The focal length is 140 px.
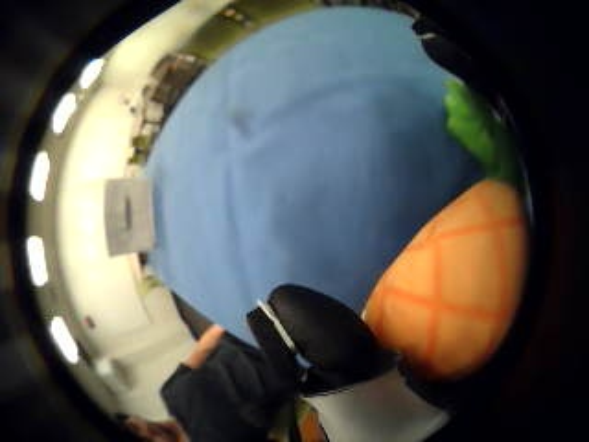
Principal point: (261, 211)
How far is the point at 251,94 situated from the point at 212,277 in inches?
8.84

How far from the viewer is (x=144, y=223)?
35.2 centimetres

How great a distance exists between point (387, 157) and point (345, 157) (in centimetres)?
2.7

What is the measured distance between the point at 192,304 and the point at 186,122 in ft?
1.169

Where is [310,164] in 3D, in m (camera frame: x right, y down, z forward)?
(0.033, -0.033, 0.093)

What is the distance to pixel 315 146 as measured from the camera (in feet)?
0.295

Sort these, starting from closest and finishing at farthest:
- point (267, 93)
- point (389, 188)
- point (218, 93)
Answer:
point (389, 188), point (267, 93), point (218, 93)

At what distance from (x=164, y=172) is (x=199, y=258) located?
0.752 ft

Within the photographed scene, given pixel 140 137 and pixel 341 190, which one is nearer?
pixel 341 190

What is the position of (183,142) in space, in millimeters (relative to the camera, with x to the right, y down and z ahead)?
(-141, -124, 220)

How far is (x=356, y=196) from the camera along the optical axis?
3.03 inches

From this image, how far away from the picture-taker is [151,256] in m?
0.433

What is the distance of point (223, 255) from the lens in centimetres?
15.7

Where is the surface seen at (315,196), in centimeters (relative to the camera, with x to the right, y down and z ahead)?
(3.6, -1.1, 9.3)

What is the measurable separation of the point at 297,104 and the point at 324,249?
11.2 cm

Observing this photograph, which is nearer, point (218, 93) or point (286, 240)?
point (286, 240)

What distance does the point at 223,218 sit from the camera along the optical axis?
0.501 feet

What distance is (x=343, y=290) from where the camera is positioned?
82 millimetres

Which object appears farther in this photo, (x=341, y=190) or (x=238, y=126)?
(x=238, y=126)

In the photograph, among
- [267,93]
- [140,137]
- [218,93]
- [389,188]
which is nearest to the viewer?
[389,188]

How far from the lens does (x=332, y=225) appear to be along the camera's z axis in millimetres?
88

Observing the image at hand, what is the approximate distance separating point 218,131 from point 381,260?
0.654 feet

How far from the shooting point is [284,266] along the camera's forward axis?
11.1cm
